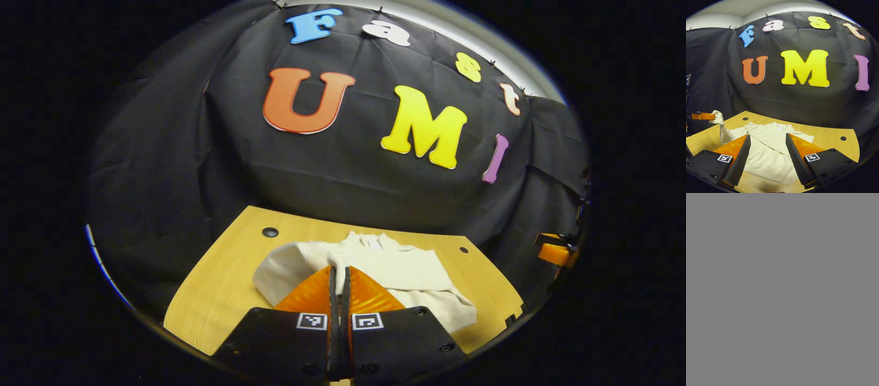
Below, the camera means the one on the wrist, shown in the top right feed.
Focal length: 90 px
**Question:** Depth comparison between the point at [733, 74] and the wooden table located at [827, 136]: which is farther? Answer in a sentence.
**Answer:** That's the point at [733, 74].

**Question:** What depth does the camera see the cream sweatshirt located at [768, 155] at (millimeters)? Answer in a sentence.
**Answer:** The depth is 338 mm.

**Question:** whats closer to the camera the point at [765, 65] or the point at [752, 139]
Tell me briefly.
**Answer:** The point at [752, 139], I think.

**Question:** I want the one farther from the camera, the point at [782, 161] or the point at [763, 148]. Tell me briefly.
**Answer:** Looks like the point at [763, 148].

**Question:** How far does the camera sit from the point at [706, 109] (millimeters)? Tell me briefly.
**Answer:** Somewhere near 743 mm.

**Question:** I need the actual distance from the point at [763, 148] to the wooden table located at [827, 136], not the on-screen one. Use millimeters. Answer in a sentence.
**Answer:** That's roughly 457 mm.

